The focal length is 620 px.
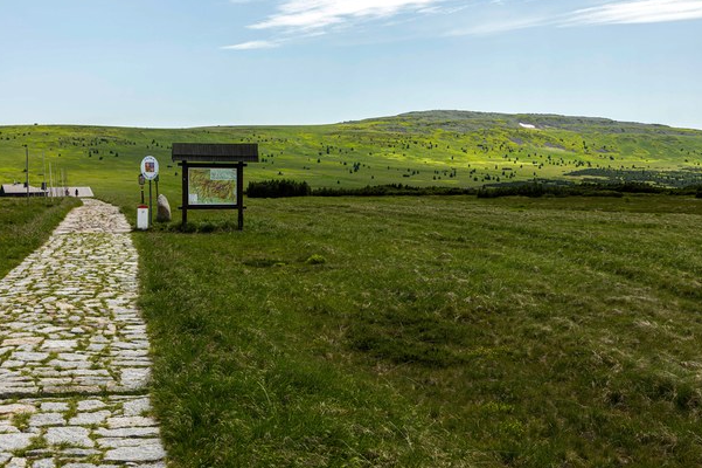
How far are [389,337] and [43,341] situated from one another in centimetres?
668

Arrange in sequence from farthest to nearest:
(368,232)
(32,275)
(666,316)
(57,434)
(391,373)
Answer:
1. (368,232)
2. (32,275)
3. (666,316)
4. (391,373)
5. (57,434)

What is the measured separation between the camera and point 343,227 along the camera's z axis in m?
33.1

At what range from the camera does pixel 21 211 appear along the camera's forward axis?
39.2 m

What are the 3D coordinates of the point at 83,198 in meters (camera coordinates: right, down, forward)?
(-29.63, -3.94, 68.80)

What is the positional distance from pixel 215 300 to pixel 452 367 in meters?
5.72

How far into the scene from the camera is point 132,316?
1307cm

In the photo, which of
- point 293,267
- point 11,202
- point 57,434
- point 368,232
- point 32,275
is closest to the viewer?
point 57,434

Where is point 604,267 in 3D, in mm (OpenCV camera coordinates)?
(8479, 1114, 20786)

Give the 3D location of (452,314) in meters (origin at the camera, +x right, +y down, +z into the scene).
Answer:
(2.40, 1.89, 14.69)

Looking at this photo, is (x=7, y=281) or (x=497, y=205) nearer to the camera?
(x=7, y=281)

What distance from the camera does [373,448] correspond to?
7.17 m

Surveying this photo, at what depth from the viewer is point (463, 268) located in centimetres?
2011

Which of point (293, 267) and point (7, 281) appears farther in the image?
point (293, 267)

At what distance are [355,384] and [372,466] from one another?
337 centimetres

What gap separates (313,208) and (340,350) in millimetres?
38066

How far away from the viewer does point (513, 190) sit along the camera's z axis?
73107mm

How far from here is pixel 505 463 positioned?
834 centimetres

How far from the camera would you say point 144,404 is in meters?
8.22

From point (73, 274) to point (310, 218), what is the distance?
22578 mm

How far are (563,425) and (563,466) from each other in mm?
1152

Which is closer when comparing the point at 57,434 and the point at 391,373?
the point at 57,434

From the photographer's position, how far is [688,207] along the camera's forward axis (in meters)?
53.6
